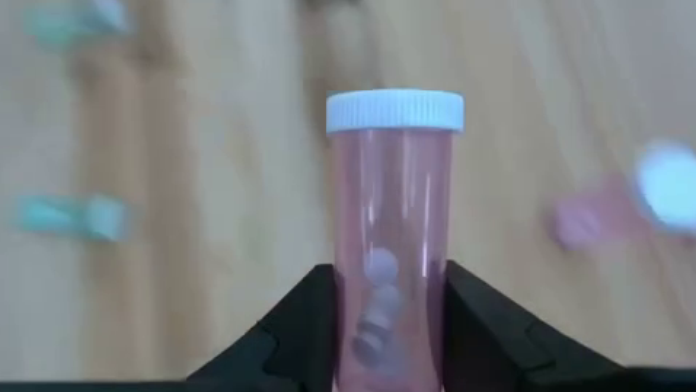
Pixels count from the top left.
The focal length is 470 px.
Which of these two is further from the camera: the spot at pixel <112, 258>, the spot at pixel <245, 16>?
spot at pixel <245, 16>
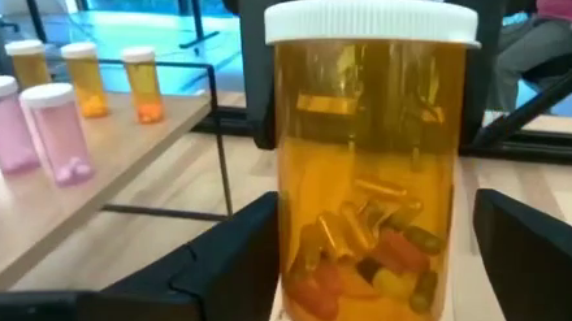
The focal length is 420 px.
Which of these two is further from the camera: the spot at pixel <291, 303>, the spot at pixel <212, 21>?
spot at pixel <212, 21>
